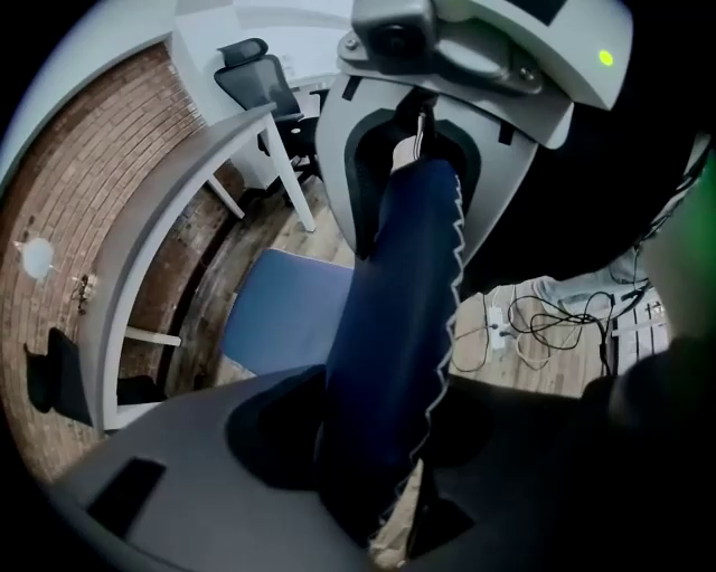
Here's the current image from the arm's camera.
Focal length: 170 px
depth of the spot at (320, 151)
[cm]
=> 7.5 cm
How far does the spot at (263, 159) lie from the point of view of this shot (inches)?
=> 38.9 in
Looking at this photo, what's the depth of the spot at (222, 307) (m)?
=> 0.912 m
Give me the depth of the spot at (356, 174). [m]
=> 0.079 m
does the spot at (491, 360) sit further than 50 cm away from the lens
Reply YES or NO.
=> YES
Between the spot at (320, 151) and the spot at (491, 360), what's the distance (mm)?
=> 1057 mm
